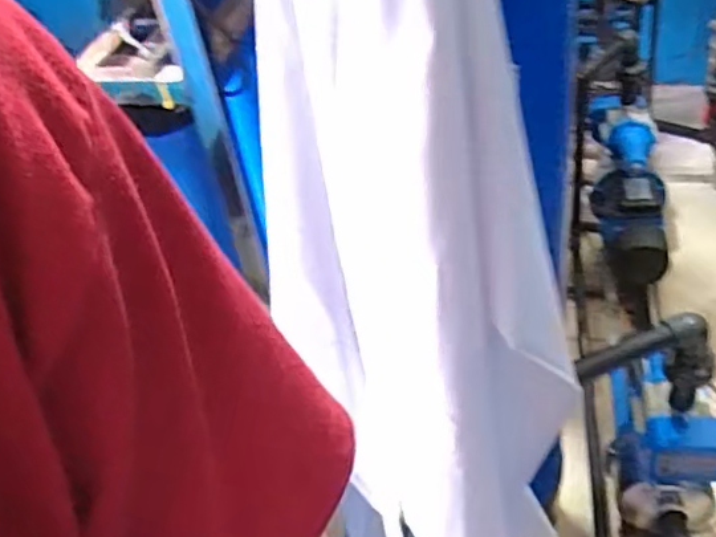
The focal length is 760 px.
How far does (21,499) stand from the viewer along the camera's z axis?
0.208m

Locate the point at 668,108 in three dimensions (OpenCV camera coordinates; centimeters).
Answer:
(91.1, -46.8, 213.4)

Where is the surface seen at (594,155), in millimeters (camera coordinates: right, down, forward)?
(615, -292, 1922)

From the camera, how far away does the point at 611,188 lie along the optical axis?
1602 millimetres

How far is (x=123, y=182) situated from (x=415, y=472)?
59.0 centimetres

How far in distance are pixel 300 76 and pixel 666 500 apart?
36.65 inches

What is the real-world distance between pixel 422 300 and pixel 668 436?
617 mm

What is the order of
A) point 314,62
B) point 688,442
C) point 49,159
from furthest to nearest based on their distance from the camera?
point 688,442, point 314,62, point 49,159

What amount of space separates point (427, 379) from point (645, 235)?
41.17 inches

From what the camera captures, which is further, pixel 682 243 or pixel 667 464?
pixel 682 243

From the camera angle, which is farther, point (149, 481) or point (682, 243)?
point (682, 243)

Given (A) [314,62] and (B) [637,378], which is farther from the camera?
(B) [637,378]

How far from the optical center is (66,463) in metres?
0.217

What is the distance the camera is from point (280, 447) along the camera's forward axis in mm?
280

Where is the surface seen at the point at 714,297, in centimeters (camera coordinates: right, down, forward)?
(79.1, 6.6, 164.3)

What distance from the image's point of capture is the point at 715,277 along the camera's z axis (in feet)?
5.479

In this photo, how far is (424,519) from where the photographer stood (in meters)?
0.797

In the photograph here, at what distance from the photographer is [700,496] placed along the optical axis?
116.7 centimetres

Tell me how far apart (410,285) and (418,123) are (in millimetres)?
161

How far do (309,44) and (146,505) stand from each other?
0.358m

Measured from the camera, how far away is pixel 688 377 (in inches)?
39.08

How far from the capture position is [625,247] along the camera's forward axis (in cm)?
159.7

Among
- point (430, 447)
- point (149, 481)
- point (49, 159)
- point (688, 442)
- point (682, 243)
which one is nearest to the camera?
point (49, 159)
